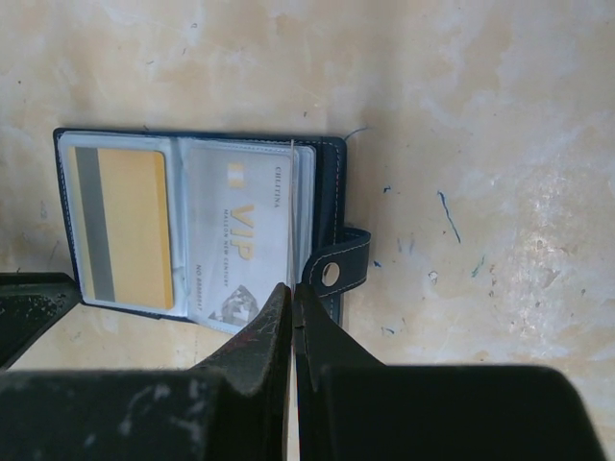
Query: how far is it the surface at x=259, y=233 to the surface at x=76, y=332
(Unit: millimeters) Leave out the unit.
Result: 158
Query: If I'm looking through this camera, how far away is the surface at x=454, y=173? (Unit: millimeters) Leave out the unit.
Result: 175
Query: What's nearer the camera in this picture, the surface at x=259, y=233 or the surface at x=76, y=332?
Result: surface at x=259, y=233
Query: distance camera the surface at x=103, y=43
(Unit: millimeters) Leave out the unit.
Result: 206
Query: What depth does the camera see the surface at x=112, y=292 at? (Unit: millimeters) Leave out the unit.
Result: 228
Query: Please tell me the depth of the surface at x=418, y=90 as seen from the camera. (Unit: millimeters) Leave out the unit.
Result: 171
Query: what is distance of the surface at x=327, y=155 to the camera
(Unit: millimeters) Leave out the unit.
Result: 181
